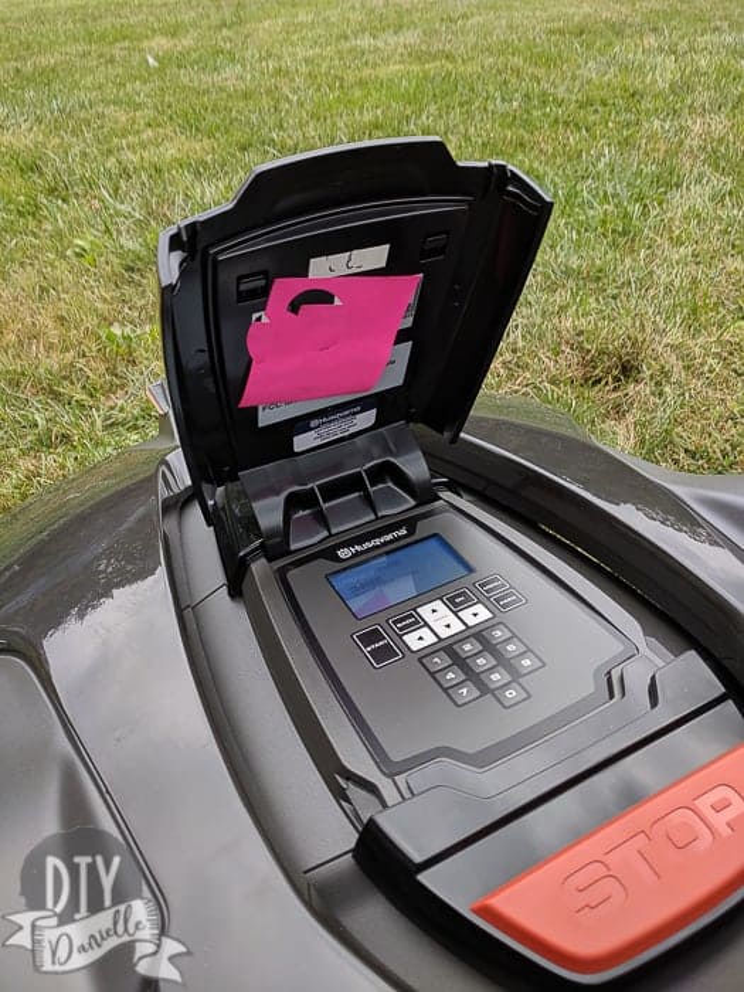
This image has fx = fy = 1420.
How far away does the keypad seen at (x=451, y=627) sit from the point where this was shot? Reply in plain English.

The camera is 65 cm from the keypad seen at (x=451, y=627).

How far away does the control panel sit from the point where this was shot? Reply in plain English.

The camera is 64 cm from the control panel.

How far away does the lid hinge sit from the point where this was shot? Reply in plain English.

The camera is 71 cm from the lid hinge.

How far away does the hinged lid seen at (x=319, y=245) sit from the point where this was shot? Reply in plain English.

The camera is 63 cm from the hinged lid seen at (x=319, y=245).

How far away does pixel (x=421, y=386) sit from the point where this was shot? Reply in plain English.

The camera is 73 cm from pixel (x=421, y=386).

